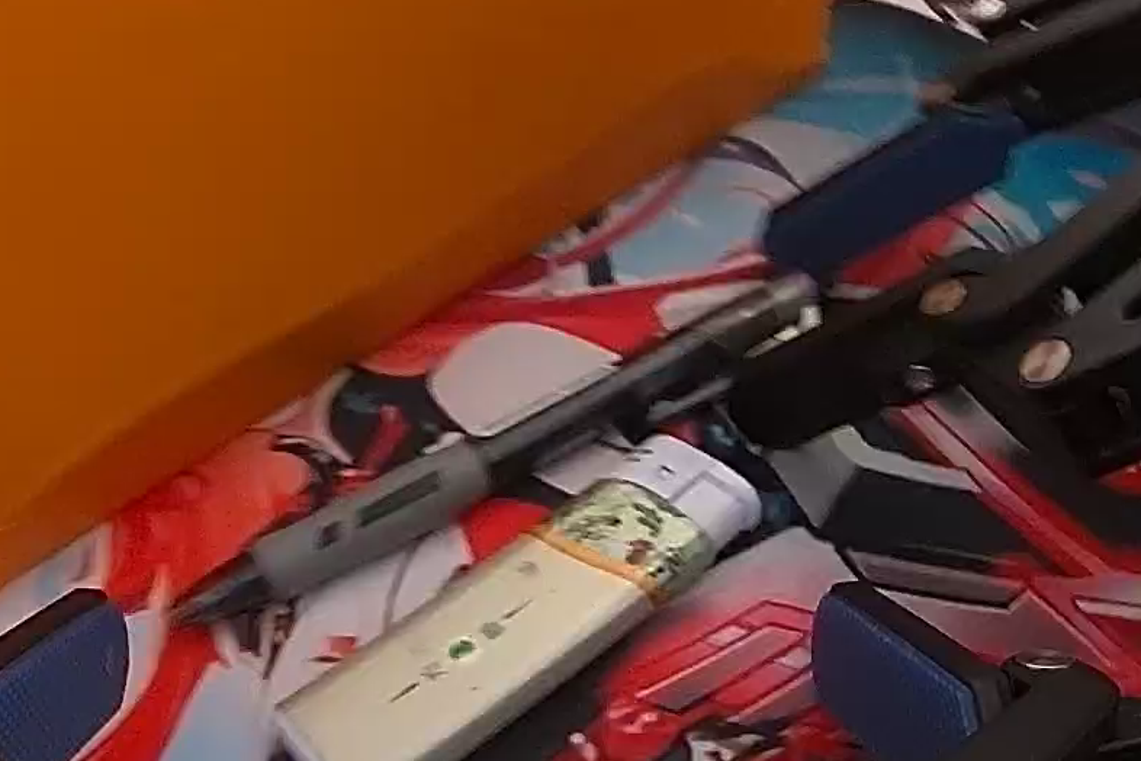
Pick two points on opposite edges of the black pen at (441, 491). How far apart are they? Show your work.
Actual span ≈ 12.2 cm
Edges: (183, 622), (810, 306)
Span in the image = √((810 - 183)² + (622 - 306)²) = 702 px
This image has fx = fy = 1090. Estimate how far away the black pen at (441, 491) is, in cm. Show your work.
Distance from the camera = focal length · actual span / span in the image = 1090 · 12.2 / 702 = 18.9 cm
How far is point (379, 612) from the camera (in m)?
0.167
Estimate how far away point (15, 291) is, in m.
0.145
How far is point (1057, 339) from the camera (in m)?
0.122
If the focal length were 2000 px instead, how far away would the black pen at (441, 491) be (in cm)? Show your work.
Distance from the camera = focal length · actual span / span in the image = 2000 · 12.2 / 702 = 34.8 cm
